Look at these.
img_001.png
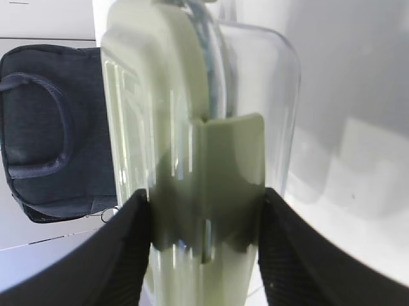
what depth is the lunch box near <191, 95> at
8.7 cm

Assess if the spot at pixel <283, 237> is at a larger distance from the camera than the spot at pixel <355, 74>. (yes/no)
no

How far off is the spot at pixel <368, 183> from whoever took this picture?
13.9 cm

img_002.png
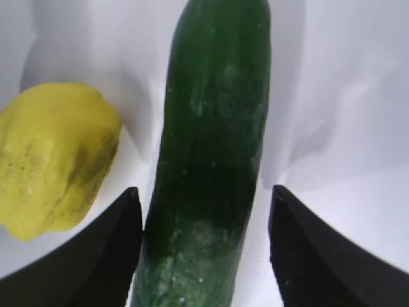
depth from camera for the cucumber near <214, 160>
9.9 cm

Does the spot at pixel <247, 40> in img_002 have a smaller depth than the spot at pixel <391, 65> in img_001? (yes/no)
yes

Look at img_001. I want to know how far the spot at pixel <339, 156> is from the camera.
15.0 cm

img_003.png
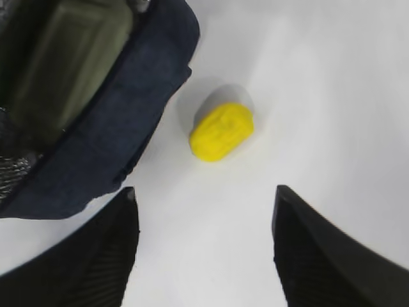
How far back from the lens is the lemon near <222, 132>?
31.1 cm

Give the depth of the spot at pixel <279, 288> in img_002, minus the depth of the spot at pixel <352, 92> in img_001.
-3.2 cm

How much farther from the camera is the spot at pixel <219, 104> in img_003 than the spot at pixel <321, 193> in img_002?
22.1 cm

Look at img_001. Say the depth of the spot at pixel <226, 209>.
9.6 cm

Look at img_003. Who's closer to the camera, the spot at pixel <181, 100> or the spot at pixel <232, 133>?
the spot at pixel <232, 133>

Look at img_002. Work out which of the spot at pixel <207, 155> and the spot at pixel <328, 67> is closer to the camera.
the spot at pixel <207, 155>

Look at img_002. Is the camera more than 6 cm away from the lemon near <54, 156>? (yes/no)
yes

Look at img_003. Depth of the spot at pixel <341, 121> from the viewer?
33.1 cm

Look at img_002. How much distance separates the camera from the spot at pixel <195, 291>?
10.6 cm

